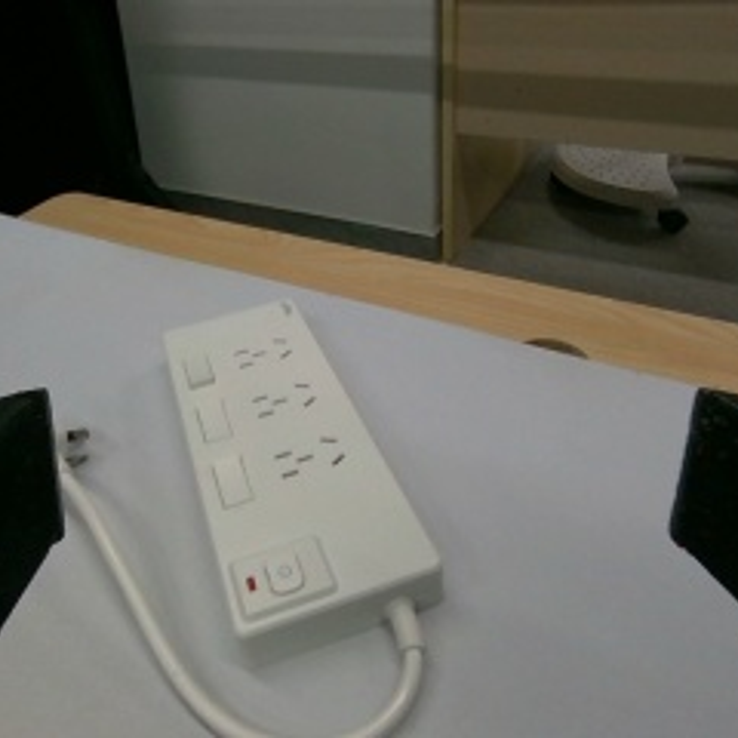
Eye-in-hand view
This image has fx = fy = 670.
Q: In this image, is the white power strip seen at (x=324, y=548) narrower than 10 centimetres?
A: yep
